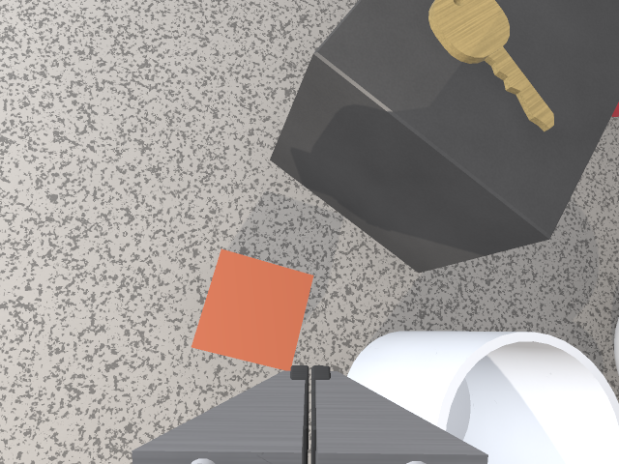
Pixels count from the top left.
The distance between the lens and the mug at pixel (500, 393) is 198 mm.
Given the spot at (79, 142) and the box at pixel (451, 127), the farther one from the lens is the spot at (79, 142).
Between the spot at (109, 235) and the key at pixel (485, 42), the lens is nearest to the key at pixel (485, 42).
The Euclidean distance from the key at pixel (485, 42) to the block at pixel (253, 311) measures 127 mm.
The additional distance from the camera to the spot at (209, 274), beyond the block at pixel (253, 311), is 37 mm.
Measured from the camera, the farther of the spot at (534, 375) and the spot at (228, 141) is the spot at (228, 141).
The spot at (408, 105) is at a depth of 142 mm.
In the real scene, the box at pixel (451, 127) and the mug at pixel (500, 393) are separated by 126 mm, point to point.
